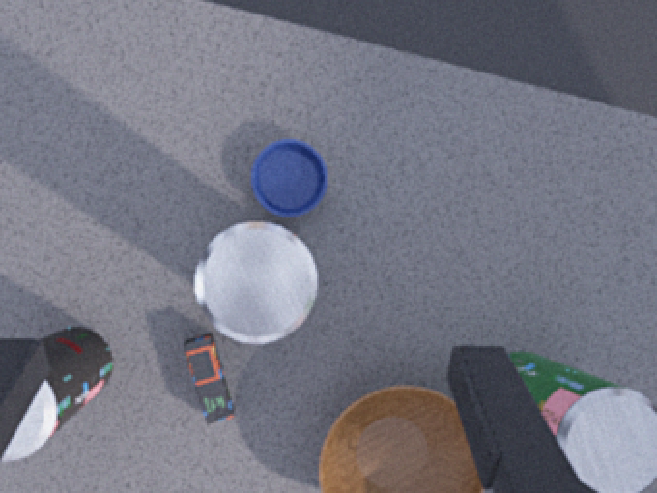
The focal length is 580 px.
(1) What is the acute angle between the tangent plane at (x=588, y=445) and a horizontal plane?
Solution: approximately 0 deg
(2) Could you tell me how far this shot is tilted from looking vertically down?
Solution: approximately 7 deg
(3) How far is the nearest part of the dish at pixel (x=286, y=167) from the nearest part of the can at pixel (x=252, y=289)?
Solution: approximately 0.012m
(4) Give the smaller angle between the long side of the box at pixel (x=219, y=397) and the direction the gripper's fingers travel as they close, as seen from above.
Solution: approximately 73 deg
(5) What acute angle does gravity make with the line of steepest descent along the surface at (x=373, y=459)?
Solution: approximately 90 deg
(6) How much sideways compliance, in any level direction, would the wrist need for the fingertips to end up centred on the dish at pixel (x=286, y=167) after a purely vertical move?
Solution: approximately 0.079m
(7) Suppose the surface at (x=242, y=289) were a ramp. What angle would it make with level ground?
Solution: approximately 0 deg
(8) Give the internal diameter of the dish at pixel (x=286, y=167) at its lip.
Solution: approximately 0.050m
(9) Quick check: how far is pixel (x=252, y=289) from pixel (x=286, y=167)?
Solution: approximately 0.146m
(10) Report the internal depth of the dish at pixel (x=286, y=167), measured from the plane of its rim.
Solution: approximately 0.011m
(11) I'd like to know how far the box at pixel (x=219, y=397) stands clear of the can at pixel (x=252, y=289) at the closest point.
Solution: approximately 0.022m
